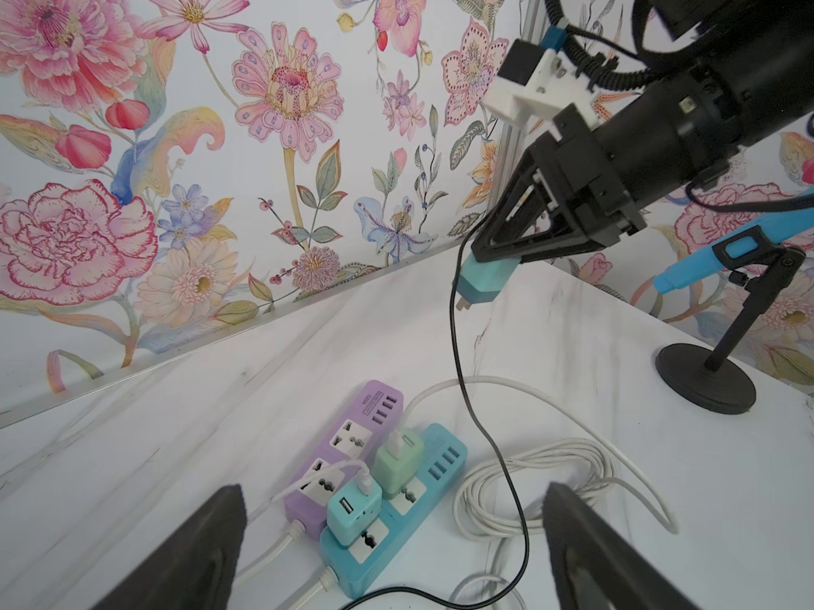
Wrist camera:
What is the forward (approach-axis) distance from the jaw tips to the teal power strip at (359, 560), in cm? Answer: ~10.1 centimetres.
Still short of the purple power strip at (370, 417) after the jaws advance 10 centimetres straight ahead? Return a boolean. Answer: True
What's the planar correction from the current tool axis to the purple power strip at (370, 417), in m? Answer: Left by 0.027 metres; down by 0.187 metres.
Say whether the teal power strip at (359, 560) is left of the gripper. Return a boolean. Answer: True
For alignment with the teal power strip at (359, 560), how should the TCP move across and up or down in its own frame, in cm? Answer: Left by 2.8 centimetres; down by 20.5 centimetres.
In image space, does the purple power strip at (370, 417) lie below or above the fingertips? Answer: Above.
